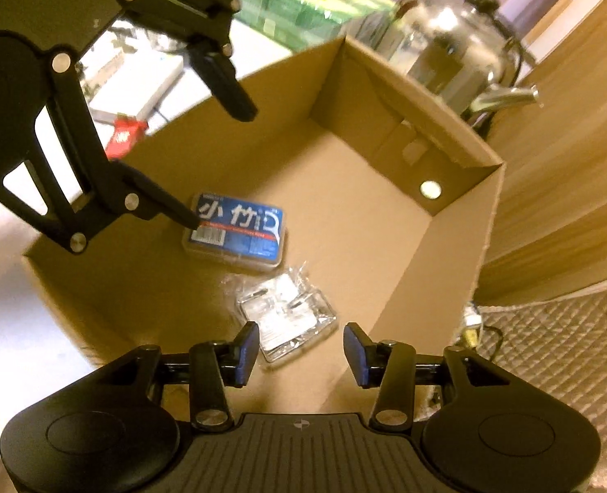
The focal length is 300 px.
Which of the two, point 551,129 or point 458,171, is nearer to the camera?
point 458,171

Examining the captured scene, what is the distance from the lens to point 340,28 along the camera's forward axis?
1.166 feet

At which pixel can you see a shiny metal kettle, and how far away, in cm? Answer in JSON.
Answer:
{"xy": [454, 50], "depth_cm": 33.5}

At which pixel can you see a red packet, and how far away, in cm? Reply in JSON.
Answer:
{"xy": [126, 136], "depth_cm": 26.7}

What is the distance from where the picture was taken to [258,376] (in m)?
0.251

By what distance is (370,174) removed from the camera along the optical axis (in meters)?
0.365

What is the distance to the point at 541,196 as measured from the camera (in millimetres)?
500

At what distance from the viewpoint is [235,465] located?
0.043m

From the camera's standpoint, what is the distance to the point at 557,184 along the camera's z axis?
17.89 inches

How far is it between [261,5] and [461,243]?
1.473ft

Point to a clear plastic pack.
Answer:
(288,315)

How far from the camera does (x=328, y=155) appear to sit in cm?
35.6

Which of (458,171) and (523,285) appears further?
(523,285)

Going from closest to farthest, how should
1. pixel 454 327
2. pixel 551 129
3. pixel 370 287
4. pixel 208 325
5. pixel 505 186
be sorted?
pixel 454 327
pixel 208 325
pixel 370 287
pixel 551 129
pixel 505 186

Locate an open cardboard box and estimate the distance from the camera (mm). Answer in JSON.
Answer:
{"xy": [458, 149], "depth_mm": 279}

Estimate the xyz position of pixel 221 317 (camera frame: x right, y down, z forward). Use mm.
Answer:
(-70, 60, 252)

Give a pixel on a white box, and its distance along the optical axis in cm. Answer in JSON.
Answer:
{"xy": [134, 91], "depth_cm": 28.3}

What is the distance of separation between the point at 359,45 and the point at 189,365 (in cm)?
31.4

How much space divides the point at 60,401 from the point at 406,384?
8.5cm

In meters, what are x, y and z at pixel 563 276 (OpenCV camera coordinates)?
(0.652, 0.067, 0.564)

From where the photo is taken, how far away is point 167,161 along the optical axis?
0.625 feet

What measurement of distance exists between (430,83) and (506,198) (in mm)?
336
